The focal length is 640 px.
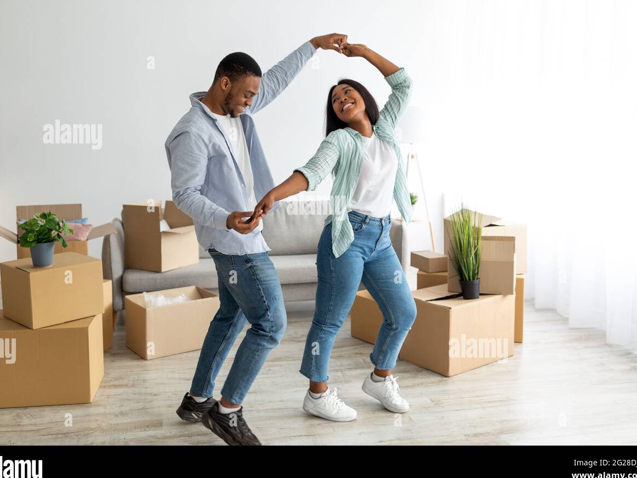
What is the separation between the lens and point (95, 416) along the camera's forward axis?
8.43 feet

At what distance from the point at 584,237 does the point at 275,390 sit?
216 cm

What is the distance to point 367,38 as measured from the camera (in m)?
5.47

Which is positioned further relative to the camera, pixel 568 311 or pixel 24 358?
pixel 568 311

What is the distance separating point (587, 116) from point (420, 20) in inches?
87.4

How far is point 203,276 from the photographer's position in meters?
3.82

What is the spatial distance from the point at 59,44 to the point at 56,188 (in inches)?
43.8

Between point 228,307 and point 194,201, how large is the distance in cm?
57

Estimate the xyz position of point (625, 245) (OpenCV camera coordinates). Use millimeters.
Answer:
(1683, 34, 3518)

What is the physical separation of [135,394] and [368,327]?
1300 millimetres

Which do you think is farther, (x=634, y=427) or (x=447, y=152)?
(x=447, y=152)

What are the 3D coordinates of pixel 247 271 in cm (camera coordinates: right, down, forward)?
(-23, 11, 211)

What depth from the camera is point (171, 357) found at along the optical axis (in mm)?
3266

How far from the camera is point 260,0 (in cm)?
522

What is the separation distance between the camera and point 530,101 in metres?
4.39

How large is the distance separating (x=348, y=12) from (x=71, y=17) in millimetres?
2223

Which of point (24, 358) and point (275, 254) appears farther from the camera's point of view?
point (275, 254)

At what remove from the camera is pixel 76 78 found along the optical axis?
5011 mm

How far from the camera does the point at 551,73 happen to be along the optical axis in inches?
163

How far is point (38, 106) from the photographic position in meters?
4.97

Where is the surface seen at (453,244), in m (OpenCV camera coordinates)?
(0.68, 0.03, 3.23)
